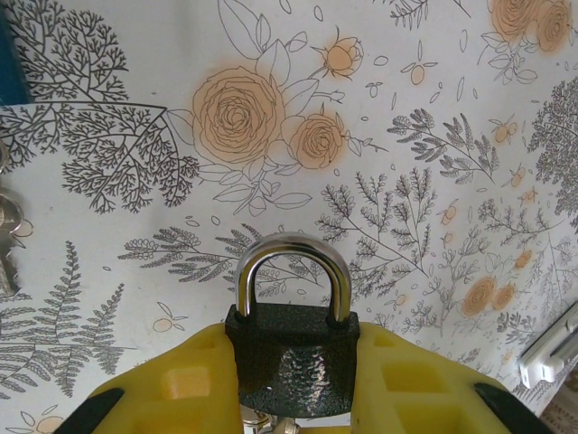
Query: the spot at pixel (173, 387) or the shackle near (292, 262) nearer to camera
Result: spot at pixel (173, 387)
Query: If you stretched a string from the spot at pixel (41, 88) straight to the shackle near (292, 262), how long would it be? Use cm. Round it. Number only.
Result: 13
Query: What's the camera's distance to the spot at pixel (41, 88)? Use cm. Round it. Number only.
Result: 11
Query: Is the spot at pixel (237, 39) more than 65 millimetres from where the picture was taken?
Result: yes
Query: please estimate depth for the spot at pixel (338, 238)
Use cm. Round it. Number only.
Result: 20
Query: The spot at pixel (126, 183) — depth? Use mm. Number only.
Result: 137
